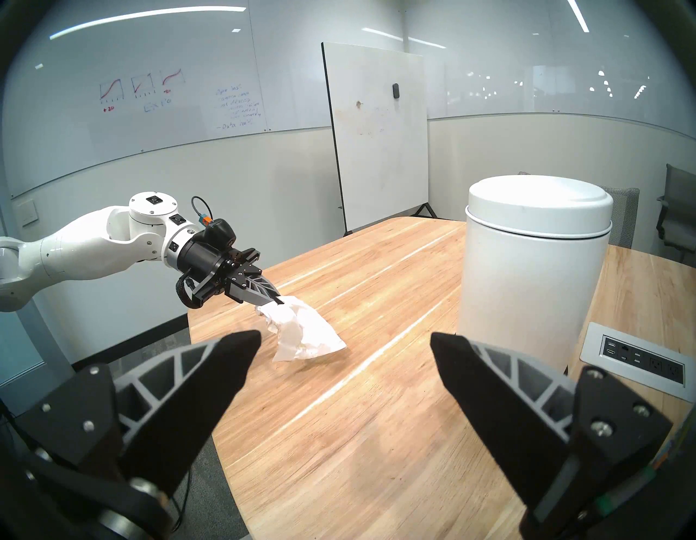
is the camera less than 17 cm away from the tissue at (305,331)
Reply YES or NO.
NO

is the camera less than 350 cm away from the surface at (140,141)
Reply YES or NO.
YES

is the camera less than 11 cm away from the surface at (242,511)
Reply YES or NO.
NO

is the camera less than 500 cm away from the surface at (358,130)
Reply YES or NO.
YES

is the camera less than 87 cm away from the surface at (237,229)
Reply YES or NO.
NO

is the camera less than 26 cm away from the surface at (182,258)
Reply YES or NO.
NO

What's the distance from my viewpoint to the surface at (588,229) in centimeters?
~21.8 cm

